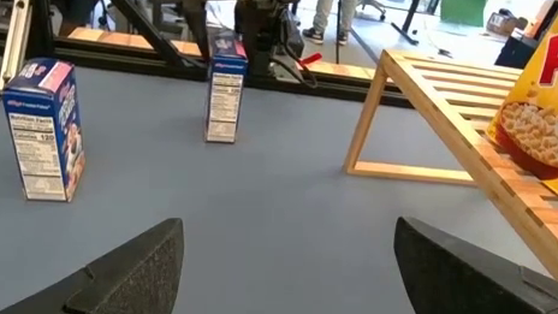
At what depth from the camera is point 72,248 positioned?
0.345 metres

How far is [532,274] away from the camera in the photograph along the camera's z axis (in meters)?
0.073

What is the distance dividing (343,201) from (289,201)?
7.0cm

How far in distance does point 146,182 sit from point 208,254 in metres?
0.126

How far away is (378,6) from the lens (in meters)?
4.055

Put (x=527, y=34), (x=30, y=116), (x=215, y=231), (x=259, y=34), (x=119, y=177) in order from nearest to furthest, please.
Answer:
(x=30, y=116)
(x=215, y=231)
(x=119, y=177)
(x=259, y=34)
(x=527, y=34)

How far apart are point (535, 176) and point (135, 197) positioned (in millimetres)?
363

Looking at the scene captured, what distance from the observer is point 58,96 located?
0.337m

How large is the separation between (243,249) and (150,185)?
0.135 metres

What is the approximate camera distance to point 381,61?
460mm

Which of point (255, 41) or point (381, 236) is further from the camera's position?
point (255, 41)

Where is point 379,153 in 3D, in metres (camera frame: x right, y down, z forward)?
(0.152, -0.005, 0.604)

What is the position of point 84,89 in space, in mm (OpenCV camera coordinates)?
(-299, -103, 588)

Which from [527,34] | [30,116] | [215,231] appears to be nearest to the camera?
[30,116]

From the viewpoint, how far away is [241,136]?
1.851 ft

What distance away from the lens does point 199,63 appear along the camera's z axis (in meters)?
0.692

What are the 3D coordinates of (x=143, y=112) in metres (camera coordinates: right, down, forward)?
(-0.200, -0.065, 0.568)

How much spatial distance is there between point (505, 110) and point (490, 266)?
9.99 inches

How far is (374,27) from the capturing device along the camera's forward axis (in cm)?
387.7

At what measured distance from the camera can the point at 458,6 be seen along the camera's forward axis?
13.221 ft

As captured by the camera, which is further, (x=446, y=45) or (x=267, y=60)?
(x=446, y=45)

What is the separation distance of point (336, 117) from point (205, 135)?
0.815 feet

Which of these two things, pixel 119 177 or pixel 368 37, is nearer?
pixel 119 177
